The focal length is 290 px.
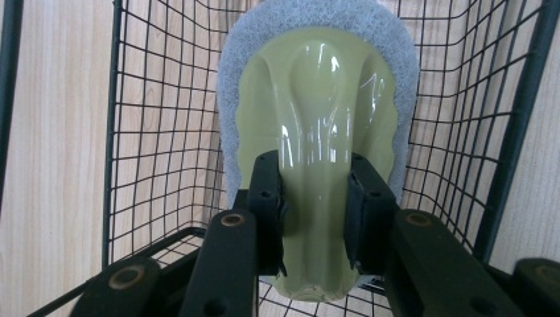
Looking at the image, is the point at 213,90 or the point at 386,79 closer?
the point at 386,79

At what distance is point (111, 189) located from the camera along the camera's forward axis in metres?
0.130

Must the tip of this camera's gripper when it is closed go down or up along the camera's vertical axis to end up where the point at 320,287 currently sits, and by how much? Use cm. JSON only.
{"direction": "down", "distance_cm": 3.4}

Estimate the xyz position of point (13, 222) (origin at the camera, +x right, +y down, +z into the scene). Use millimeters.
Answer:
(-267, 64, 286)

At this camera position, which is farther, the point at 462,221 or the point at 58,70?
the point at 58,70

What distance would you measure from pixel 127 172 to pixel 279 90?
0.189 meters

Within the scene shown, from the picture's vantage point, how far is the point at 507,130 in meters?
0.076

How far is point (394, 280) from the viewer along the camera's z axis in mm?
72

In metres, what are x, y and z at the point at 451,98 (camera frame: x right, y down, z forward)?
(0.091, -0.032, 0.151)

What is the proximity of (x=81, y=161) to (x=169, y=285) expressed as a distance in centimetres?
23.6

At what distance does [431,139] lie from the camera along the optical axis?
15.7 centimetres

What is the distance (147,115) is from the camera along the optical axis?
21.5cm

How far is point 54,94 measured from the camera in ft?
0.815

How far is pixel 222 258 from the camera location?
0.196 feet

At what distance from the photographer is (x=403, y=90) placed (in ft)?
0.391

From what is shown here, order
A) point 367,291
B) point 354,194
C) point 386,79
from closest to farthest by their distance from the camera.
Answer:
point 354,194, point 386,79, point 367,291

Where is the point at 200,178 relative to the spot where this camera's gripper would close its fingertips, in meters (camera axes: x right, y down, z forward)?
(-0.066, 0.007, 0.089)

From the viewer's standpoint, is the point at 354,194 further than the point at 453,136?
No

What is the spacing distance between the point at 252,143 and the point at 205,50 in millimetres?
111

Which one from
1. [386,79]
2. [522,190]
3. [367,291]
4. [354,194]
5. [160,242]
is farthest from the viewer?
[160,242]

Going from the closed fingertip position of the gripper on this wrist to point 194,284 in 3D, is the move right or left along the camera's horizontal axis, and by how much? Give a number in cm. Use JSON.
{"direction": "left", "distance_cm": 2.6}

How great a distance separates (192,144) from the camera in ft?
0.662

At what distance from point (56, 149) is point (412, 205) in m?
0.294

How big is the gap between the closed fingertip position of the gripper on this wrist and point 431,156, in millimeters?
86

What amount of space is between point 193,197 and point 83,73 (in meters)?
0.143

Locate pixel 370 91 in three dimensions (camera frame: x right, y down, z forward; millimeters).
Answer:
(33, -25, 106)

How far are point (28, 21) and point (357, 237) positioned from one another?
32.7 cm
